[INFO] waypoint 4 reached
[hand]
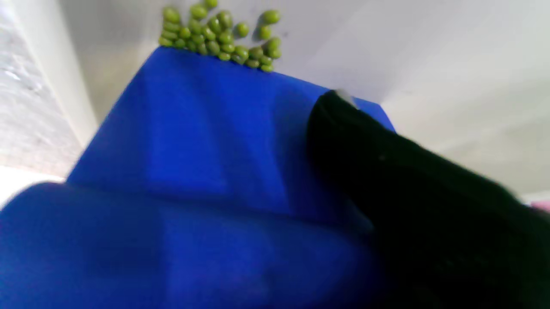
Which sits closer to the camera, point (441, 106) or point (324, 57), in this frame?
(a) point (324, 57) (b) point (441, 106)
a
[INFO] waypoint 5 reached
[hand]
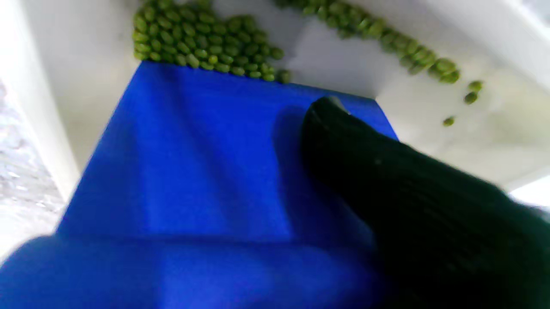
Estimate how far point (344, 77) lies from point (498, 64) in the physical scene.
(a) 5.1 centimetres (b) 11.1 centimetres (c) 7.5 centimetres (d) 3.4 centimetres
c
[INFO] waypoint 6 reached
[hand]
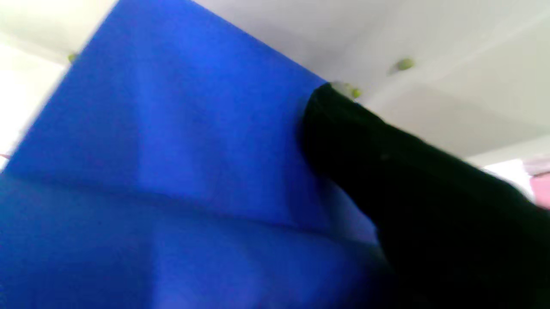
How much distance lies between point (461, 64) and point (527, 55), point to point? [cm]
2.3 centimetres.
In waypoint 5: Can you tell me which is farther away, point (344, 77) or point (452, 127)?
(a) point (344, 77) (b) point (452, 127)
b
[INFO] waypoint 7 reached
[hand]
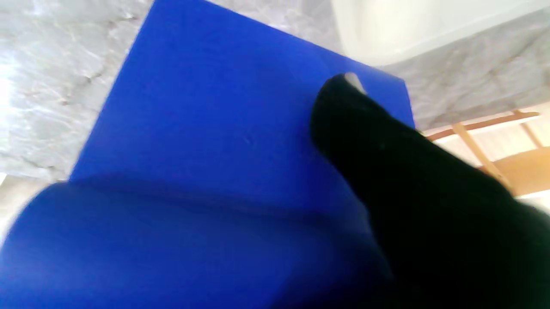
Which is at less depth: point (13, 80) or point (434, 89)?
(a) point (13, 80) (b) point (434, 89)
a
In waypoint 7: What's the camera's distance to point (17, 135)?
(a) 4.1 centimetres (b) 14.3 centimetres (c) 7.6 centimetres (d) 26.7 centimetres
d
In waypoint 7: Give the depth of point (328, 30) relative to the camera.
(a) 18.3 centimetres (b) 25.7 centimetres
a
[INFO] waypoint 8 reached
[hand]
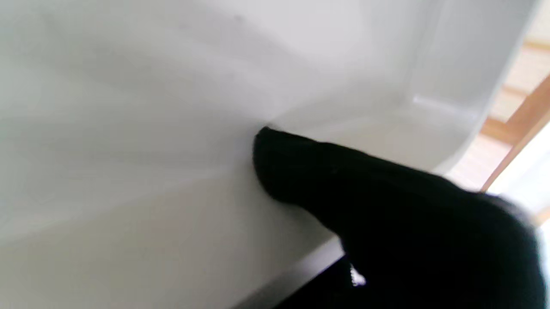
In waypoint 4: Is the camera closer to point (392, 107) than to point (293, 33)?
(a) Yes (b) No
b
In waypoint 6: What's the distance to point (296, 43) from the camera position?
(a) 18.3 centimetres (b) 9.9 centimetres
b
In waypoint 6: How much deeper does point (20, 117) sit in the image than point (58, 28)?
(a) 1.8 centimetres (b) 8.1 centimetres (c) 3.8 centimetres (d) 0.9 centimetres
b
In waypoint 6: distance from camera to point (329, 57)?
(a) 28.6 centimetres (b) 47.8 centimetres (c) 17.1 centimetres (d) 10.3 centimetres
d
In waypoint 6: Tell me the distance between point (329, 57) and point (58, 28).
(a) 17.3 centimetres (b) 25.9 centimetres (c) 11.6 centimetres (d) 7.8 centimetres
c
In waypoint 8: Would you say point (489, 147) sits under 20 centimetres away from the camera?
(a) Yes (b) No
b
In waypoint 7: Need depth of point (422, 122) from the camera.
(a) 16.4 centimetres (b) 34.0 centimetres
b
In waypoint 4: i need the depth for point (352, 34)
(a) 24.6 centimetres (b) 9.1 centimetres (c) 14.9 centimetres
b
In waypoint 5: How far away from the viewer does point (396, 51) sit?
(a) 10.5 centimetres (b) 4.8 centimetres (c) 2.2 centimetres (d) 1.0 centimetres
a
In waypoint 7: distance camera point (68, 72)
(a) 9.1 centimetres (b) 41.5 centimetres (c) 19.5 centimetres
c
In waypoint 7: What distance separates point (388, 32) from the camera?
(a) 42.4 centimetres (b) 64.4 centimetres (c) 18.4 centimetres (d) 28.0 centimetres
c
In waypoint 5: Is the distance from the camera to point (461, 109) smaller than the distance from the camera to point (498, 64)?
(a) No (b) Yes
a
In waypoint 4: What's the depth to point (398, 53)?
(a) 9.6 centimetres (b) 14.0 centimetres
a
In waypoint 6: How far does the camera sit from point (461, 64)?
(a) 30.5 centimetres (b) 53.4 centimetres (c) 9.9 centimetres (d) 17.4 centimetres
c
